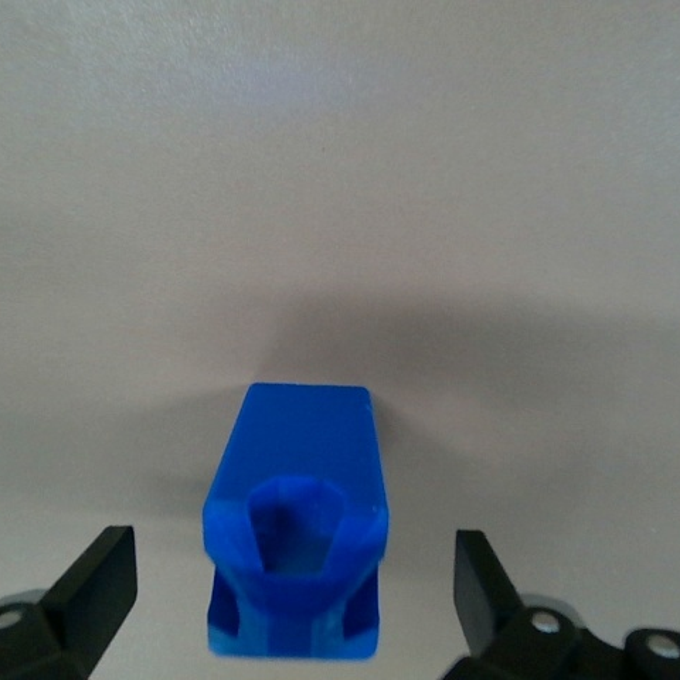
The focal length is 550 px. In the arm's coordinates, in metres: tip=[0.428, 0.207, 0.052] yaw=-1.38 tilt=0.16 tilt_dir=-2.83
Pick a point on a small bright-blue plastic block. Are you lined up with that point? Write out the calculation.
Small bright-blue plastic block: pixel (296, 516)
Where the gripper would land: (305, 528)
Gap right in the picture ≈ -0.002 m
Gap up in the picture ≈ 0.013 m
Picture right, in the arm's axes = (cos(yaw), sin(yaw)) = (cos(-1.38), sin(-1.38)) = (0.190, -0.982)
Picture up, in the arm's axes = (-sin(yaw), cos(yaw)) = (0.982, 0.190)
Move = gap right × picture right + gap up × picture up = -0.002 × (0.190, -0.982) + 0.013 × (0.982, 0.190) = (0.012, 0.004) m
Goal = tip + move = (0.428, 0.207) + (0.012, 0.004) = (0.440, 0.211) m
Distance to move = √(0.012² + 0.004²) = 0.013 m
Lined up (within 0.02 m)? 0.013 < 0.02, so yes
